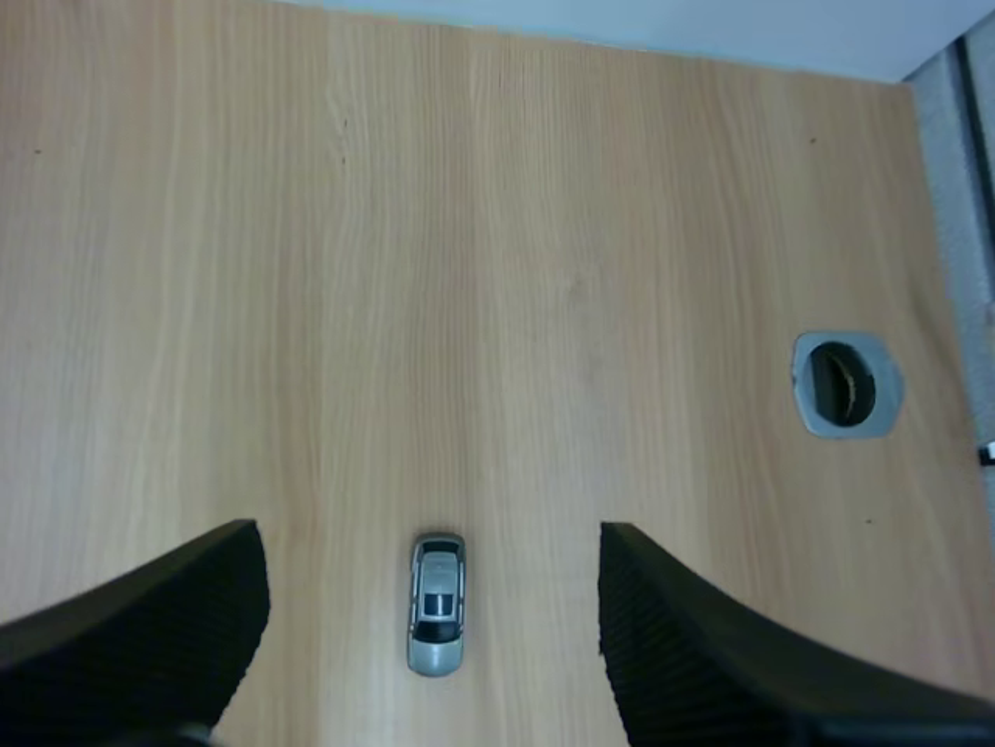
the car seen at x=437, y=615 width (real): 1 inch
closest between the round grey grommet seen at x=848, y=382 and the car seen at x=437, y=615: the car
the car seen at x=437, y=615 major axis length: 3 inches
